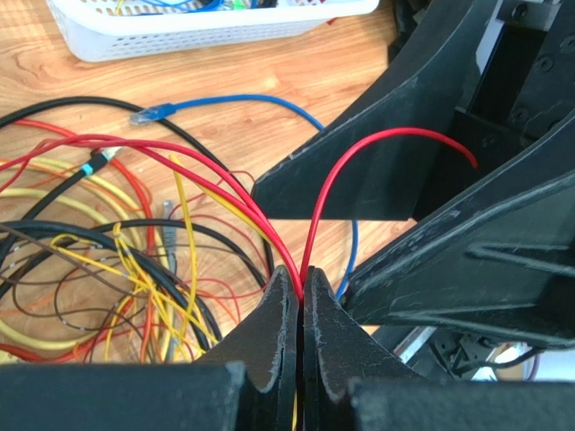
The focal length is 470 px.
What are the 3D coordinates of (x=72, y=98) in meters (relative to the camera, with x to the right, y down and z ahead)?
(-0.177, -0.097, 0.391)

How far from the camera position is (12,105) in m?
0.371

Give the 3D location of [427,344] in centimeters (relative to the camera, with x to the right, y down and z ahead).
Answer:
(16.1, 14.8, 52.9)

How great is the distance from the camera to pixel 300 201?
163mm

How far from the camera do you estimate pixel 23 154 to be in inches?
14.29

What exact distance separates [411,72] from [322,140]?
0.041 meters

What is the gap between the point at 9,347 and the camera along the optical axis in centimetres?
31.7

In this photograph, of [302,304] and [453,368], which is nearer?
[302,304]

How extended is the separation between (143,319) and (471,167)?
0.285 meters

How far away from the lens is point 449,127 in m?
0.181

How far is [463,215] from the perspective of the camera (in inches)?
4.49

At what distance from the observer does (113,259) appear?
372 mm

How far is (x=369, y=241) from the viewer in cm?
53.2

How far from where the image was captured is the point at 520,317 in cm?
13.8

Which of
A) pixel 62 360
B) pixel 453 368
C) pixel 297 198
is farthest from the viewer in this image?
pixel 453 368

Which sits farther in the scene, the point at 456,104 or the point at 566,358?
the point at 566,358

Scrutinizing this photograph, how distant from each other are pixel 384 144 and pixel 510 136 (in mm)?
44

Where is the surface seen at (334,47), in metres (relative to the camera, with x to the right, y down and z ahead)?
(0.062, -0.218, 0.606)

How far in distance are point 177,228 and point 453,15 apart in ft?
0.987

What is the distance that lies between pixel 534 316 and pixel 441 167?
7.0cm

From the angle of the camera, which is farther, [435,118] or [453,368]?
[453,368]

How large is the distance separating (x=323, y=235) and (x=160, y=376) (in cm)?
46.7

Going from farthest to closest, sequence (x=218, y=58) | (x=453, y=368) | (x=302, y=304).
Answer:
(x=453, y=368) → (x=218, y=58) → (x=302, y=304)
